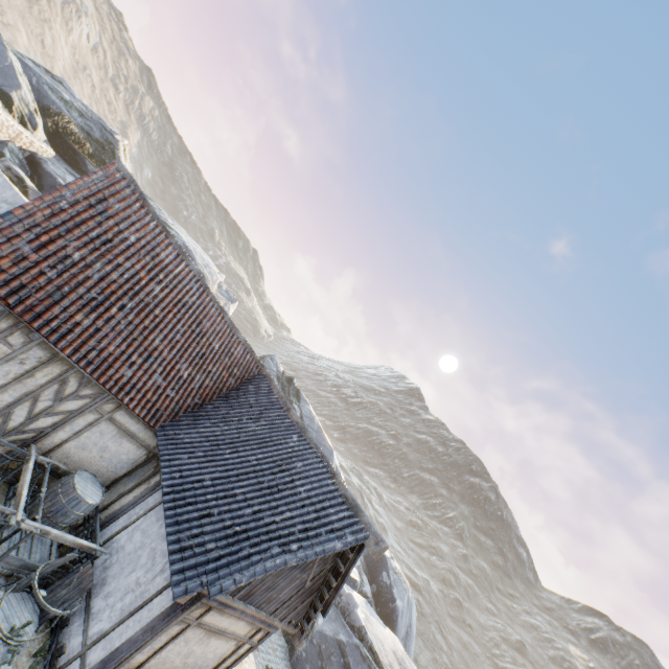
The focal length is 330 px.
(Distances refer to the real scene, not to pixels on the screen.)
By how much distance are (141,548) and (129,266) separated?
21.4ft

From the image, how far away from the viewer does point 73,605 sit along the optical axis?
22.3ft

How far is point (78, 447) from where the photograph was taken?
8000 millimetres

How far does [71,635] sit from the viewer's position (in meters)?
6.38

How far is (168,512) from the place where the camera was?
6551 millimetres

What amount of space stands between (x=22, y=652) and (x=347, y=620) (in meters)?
14.6

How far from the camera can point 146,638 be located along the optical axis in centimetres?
588

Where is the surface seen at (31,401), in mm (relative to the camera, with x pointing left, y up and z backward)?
(6439, -1435, -7117)

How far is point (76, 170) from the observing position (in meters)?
21.7

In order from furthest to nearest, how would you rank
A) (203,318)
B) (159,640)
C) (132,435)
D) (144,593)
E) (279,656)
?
(279,656), (203,318), (132,435), (144,593), (159,640)

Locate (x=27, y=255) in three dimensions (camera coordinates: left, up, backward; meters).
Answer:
(5.95, 1.53, -6.48)

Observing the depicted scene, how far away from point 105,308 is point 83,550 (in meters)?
5.16

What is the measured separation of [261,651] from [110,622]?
9.31m

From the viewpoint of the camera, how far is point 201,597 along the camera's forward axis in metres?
6.07

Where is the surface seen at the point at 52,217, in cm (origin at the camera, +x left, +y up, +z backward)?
(583, 241, -693)

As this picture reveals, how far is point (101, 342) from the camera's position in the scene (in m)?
7.55

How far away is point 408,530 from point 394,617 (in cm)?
4579

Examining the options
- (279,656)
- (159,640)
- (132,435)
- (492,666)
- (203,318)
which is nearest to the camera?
(159,640)

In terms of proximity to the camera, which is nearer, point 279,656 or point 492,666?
point 279,656

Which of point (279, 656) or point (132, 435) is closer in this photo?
point (132, 435)

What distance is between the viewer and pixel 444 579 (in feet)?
182

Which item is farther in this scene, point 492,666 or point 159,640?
point 492,666

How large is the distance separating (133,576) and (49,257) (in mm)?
6714
